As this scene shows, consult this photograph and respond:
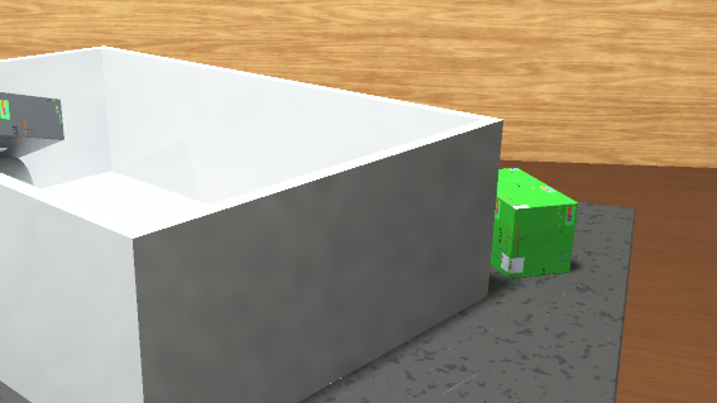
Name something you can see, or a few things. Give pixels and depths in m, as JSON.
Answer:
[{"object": "box", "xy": [531, 226], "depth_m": 0.864}]

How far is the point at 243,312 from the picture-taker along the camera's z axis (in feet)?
1.89

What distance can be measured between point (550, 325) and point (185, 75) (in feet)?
1.69

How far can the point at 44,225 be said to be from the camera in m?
0.55

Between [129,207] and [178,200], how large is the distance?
0.06 m

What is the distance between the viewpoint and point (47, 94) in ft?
3.53

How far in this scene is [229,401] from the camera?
58.4 cm

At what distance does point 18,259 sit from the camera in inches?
23.07

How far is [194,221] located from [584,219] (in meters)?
0.64

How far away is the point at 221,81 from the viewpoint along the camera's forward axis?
988mm

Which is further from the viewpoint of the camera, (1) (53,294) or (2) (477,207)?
(2) (477,207)

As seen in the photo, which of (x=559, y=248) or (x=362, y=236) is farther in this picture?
(x=559, y=248)

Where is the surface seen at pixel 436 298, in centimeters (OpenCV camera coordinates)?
(6.8, 8.5, 76.5)

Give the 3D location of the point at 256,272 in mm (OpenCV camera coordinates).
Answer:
(-68, 47, 576)

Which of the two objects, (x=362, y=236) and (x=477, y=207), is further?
(x=477, y=207)

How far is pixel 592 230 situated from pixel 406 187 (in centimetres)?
39.8

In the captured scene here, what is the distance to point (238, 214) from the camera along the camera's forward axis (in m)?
0.55

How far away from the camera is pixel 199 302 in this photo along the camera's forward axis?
1.774ft
